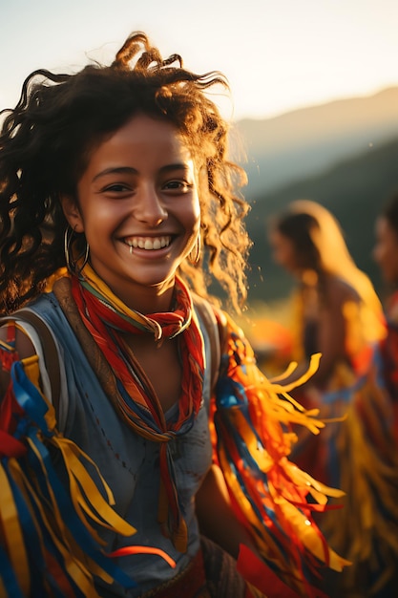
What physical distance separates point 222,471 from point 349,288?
2222 mm

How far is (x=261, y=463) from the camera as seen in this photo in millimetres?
1906

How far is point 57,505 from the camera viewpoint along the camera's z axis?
1400mm

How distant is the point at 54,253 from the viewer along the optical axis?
71.1 inches

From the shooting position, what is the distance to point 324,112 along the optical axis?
655 inches

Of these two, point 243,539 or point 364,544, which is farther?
point 364,544

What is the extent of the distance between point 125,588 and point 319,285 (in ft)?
9.04

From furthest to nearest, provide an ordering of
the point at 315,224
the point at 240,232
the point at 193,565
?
1. the point at 315,224
2. the point at 240,232
3. the point at 193,565

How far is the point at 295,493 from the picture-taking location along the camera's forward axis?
1903 millimetres

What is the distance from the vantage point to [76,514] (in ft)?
4.67

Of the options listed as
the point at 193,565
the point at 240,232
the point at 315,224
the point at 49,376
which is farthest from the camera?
the point at 315,224

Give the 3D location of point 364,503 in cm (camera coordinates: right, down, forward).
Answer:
(74, 92, 295)

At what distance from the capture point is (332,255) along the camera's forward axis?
4.13 m

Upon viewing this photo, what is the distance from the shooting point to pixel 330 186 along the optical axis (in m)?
17.8

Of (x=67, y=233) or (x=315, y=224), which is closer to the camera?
(x=67, y=233)

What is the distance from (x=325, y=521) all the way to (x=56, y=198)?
2036 mm

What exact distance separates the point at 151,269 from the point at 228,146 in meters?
0.59

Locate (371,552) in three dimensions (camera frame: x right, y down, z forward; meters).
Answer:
(0.73, 1.07, 2.78)

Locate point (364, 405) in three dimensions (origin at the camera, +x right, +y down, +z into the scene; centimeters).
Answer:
(80, 51, 317)

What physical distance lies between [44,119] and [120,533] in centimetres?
99

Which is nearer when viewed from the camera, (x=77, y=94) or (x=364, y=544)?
(x=77, y=94)

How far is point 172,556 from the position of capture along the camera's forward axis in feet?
5.41

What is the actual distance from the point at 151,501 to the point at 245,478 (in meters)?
0.38
